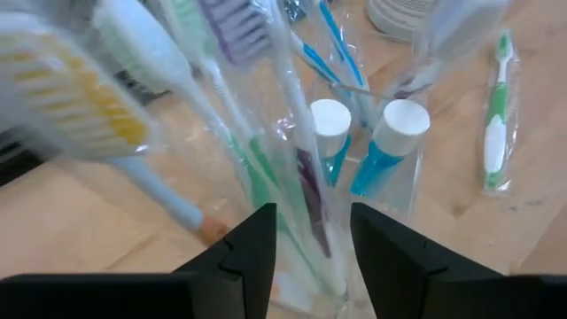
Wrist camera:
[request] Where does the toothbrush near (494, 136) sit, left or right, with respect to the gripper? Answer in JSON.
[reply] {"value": "right"}
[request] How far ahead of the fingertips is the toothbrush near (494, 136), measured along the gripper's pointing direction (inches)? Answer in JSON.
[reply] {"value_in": 5.2}
